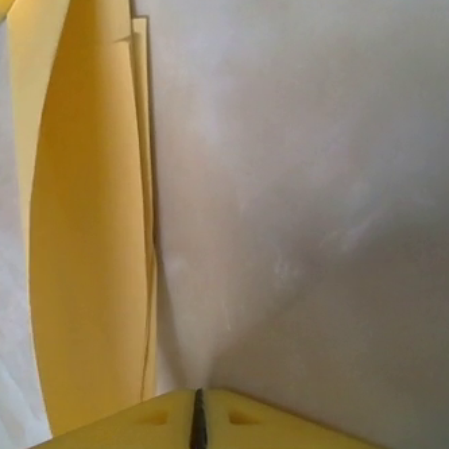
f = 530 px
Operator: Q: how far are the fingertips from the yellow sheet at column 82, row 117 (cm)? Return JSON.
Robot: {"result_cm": 5.6}
